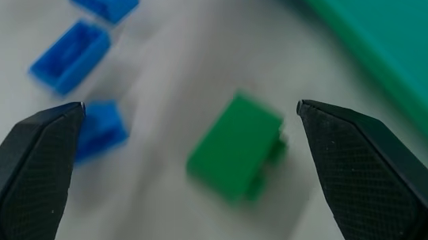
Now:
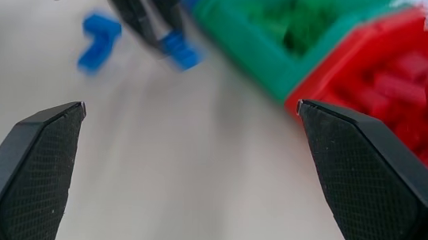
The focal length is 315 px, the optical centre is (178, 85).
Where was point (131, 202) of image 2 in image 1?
out of view
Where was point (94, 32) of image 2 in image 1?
out of view
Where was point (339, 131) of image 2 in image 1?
on the gripper
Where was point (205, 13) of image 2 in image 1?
out of view
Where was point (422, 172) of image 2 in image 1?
on the gripper
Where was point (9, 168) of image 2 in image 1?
on the gripper
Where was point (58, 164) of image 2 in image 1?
on the gripper
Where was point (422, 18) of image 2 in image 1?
out of view
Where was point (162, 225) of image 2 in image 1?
out of view
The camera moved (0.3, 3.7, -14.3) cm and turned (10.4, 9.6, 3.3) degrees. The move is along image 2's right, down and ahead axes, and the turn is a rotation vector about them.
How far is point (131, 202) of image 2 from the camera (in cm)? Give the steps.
In image 1: out of view, so can't triangulate
Depth by eye ≈ 19.0 cm
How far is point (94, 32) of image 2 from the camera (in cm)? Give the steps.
In image 1: out of view, so can't triangulate
Depth by eye ≈ 28.9 cm
